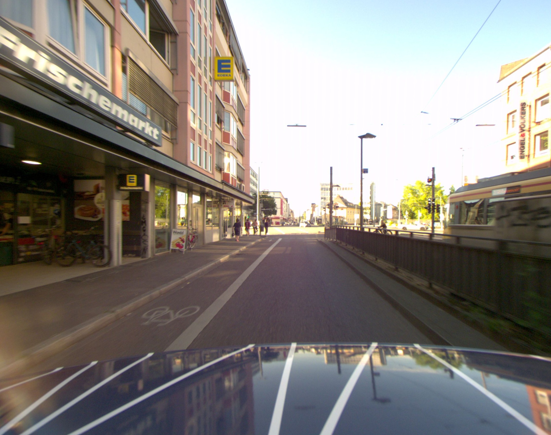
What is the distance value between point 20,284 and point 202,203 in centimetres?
842

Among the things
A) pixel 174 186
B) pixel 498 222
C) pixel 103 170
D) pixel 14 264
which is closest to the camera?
pixel 498 222

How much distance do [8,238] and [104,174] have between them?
4.08 meters

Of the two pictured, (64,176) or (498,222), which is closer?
(498,222)

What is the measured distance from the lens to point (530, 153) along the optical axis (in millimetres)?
20944

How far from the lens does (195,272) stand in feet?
25.3

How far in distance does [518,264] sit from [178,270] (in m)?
8.14

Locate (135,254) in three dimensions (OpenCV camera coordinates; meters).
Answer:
(-5.03, 1.34, 9.05)

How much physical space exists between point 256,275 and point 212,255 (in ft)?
14.0

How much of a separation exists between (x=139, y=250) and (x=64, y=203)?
319cm

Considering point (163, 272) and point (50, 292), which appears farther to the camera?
point (163, 272)

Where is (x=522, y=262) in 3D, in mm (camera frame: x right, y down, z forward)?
(2523, 458, 2228)

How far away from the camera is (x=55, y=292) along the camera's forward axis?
5517 mm

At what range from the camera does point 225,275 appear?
296 inches

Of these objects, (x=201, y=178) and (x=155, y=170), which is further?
(x=201, y=178)

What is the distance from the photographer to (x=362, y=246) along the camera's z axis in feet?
26.3

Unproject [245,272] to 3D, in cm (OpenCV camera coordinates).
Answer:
(-94, 181, 782)

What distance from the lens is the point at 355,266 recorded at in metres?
7.53

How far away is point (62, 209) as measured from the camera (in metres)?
9.35

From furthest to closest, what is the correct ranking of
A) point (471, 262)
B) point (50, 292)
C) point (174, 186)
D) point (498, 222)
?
point (174, 186) → point (50, 292) → point (471, 262) → point (498, 222)

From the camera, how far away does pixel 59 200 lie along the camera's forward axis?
9.24 metres

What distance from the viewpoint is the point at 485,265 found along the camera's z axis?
2656 millimetres

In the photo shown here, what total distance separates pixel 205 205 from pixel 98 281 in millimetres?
8112
